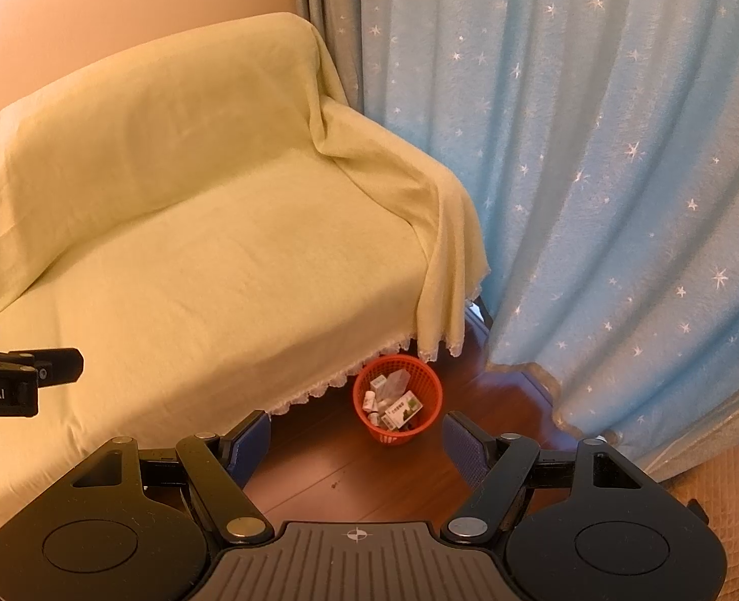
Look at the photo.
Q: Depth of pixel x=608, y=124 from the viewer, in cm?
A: Approximately 38 cm.
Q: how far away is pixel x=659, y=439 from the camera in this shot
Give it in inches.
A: Approximately 22 in.
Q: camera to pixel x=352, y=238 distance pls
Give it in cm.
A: Approximately 82 cm.
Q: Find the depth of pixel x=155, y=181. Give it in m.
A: Approximately 0.83 m.
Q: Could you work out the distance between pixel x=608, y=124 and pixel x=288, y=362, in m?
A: Approximately 0.67 m.
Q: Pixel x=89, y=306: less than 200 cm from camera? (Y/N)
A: Y.
